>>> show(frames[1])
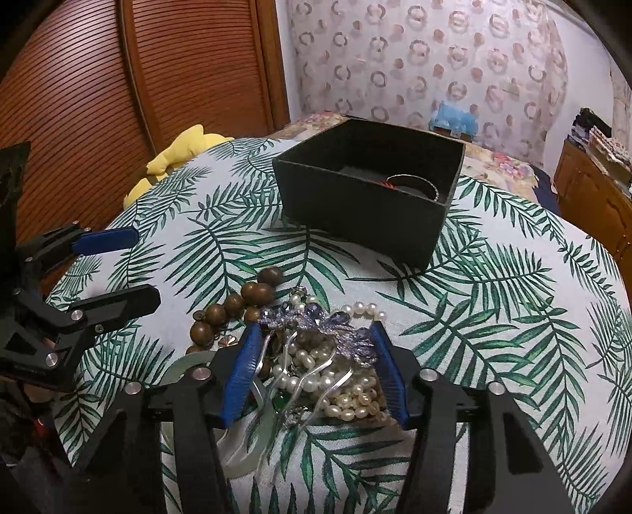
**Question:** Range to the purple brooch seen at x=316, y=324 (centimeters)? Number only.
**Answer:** 11.4

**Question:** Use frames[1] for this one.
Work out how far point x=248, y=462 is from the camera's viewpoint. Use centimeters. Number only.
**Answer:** 8.8

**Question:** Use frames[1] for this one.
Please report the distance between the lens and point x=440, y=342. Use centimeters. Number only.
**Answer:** 12.5

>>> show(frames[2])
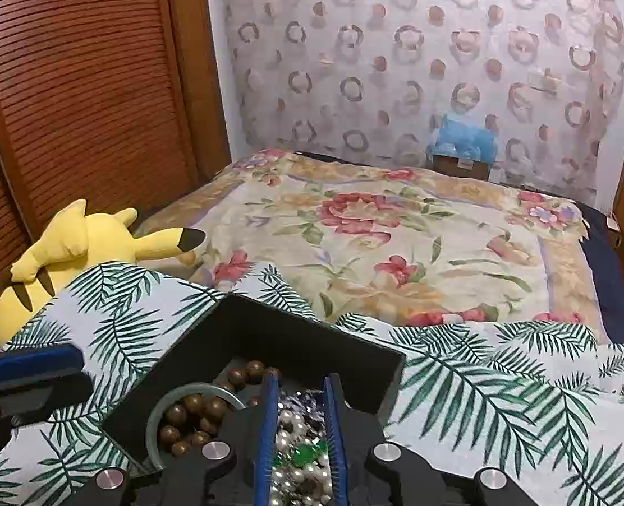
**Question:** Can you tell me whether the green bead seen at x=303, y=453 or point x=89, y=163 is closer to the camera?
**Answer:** green bead seen at x=303, y=453

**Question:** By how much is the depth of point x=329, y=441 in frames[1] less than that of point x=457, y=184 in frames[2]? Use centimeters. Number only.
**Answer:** 107.6

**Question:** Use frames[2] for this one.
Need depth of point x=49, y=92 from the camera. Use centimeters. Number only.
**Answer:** 67.3

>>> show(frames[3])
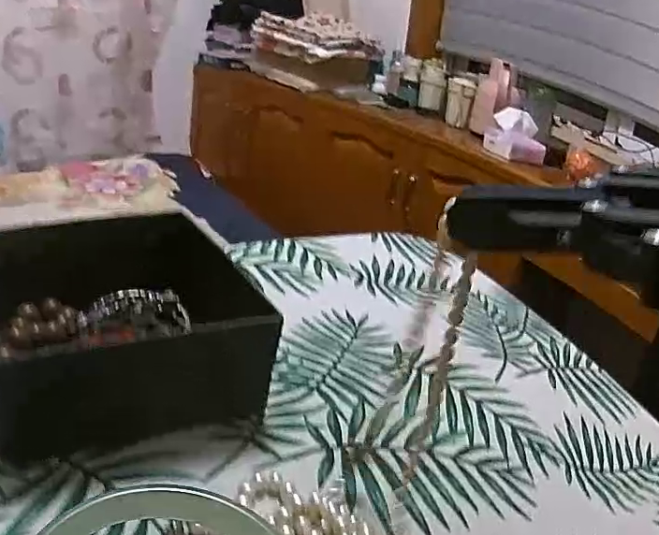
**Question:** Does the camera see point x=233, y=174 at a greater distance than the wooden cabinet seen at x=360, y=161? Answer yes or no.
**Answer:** yes

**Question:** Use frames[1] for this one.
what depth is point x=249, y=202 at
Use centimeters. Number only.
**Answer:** 23.8

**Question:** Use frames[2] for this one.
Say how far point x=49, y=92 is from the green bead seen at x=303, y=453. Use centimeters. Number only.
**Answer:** 104.7

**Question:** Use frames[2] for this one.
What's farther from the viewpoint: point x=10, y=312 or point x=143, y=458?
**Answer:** point x=10, y=312

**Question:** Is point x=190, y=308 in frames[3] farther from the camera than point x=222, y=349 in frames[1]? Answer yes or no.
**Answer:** yes

